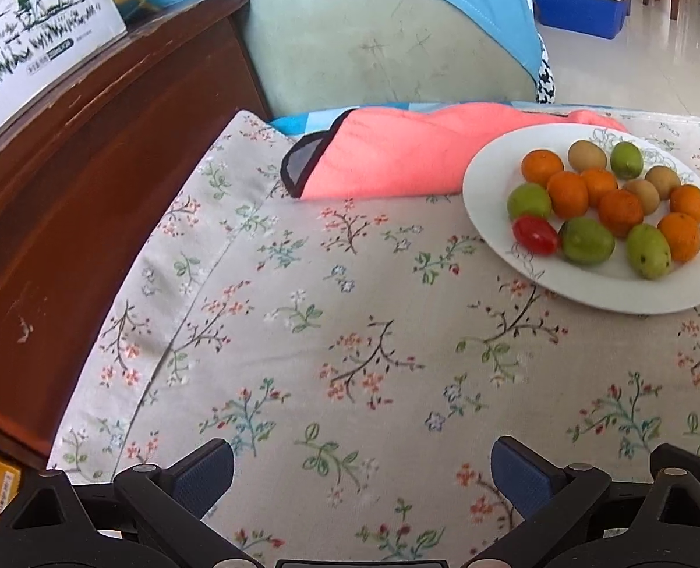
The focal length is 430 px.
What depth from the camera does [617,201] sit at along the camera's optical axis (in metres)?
0.24

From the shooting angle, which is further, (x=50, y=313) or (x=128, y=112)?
(x=128, y=112)

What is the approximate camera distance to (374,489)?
19.2 centimetres

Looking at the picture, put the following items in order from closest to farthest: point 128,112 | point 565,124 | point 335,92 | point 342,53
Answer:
point 128,112, point 565,124, point 342,53, point 335,92

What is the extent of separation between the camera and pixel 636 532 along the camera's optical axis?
2.19 inches

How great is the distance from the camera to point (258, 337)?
0.886ft

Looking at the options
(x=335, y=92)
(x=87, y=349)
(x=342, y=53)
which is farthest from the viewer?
(x=335, y=92)

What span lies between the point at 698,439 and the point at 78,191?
41.2cm

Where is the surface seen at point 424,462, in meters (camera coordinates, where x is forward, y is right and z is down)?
(0.195, 0.036, 0.086)

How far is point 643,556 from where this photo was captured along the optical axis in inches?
1.91

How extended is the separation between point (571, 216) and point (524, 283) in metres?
0.06

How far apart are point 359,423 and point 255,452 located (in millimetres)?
59

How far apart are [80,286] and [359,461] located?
0.747ft

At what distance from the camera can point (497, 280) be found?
25.3 cm

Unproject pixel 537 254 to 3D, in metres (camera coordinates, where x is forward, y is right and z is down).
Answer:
(0.246, 0.113, -0.020)

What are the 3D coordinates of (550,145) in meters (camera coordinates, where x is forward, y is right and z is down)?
(0.322, 0.164, -0.120)

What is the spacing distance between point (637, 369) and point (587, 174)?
0.14 metres

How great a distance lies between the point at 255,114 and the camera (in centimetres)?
48.1

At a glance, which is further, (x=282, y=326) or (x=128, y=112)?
(x=128, y=112)

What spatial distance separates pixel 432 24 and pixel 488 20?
2.30 inches

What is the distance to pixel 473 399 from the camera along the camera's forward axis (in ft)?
0.69

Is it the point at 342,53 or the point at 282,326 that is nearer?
the point at 282,326

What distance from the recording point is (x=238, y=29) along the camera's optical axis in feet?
1.45
